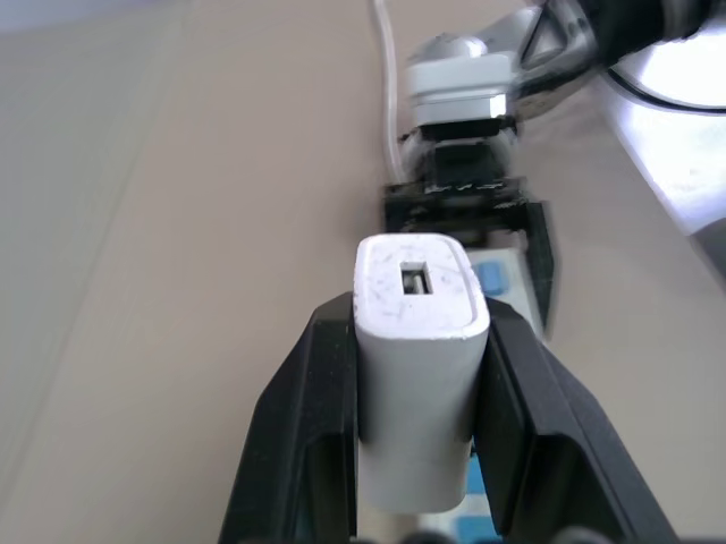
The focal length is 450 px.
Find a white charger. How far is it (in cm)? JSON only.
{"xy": [413, 374], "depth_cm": 7.1}
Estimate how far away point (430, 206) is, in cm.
24.0
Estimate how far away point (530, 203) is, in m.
0.237
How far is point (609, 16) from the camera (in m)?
0.255
